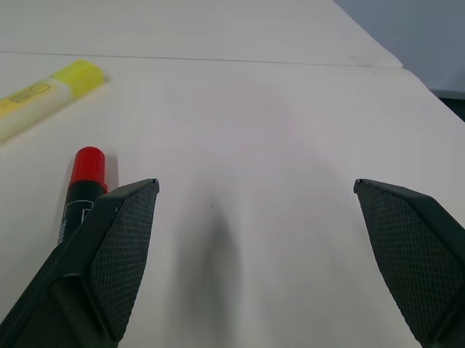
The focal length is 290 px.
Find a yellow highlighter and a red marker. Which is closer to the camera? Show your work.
Yellow highlighter: at (23, 108), depth ≈ 18.7 cm
Red marker: at (88, 186), depth ≈ 14.6 cm
Depths: 14.6 < 18.7
Answer: red marker
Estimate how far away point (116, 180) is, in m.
0.172
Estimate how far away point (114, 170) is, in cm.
17.8
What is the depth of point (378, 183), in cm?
9.3
